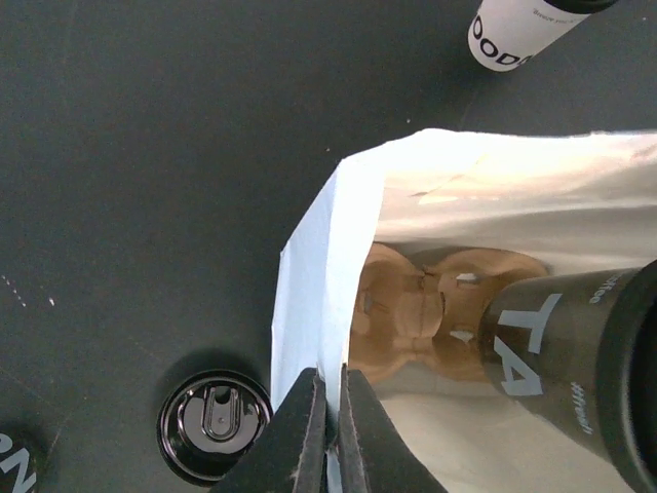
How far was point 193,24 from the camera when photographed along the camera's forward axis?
0.349 meters

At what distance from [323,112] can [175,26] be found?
14.9cm

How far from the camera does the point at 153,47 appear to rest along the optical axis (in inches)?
13.52

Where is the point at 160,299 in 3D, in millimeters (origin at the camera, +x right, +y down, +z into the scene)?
(-137, 41, 326)

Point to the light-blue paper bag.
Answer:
(308, 277)

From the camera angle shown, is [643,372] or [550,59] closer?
[643,372]

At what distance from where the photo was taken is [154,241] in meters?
0.330

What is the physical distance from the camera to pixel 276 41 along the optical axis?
0.357m

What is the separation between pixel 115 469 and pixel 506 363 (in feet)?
0.998

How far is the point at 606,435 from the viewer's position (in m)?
0.132

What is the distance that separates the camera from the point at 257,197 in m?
0.343

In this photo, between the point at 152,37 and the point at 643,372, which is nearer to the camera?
the point at 643,372

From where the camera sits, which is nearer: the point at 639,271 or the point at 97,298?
the point at 639,271

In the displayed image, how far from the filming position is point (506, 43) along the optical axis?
0.336 meters

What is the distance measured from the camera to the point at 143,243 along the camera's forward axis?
329mm

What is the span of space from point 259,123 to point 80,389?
0.259 metres

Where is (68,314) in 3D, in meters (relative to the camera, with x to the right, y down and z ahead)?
(-0.207, 0.052, 0.317)

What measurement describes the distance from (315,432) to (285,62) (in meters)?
0.352
